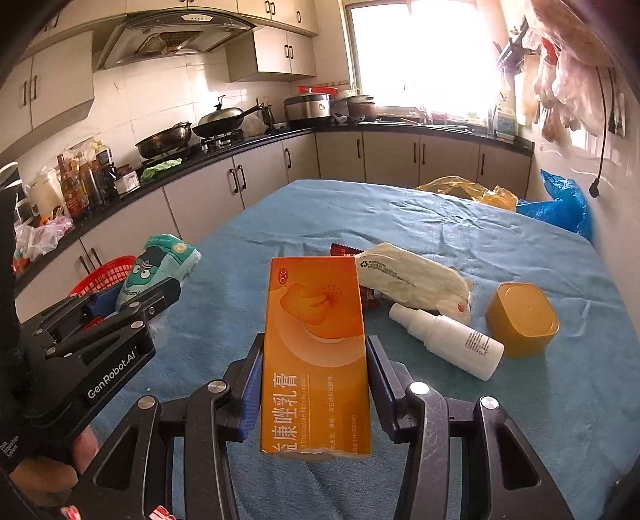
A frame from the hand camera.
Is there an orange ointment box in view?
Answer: yes
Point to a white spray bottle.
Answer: <448, 340>
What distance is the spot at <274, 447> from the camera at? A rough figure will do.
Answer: 8 centimeters
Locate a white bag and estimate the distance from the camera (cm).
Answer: <412, 276>, 20 centimeters
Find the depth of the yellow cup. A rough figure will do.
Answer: 15 centimeters
